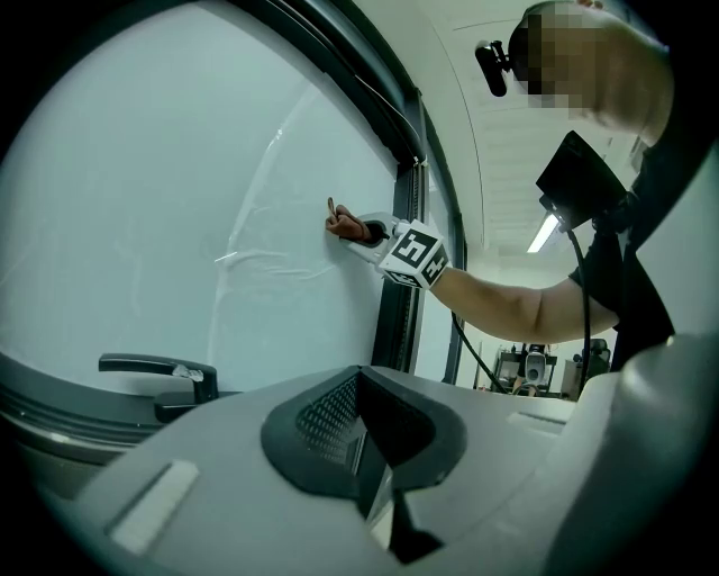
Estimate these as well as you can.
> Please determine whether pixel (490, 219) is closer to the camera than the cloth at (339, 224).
no
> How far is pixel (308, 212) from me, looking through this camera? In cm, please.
28.7 centimeters
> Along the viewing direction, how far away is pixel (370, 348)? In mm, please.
454 millimeters
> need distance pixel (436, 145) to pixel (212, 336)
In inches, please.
71.5 inches
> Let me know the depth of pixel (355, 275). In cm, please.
39.7 centimeters
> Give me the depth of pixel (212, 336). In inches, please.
6.8 inches
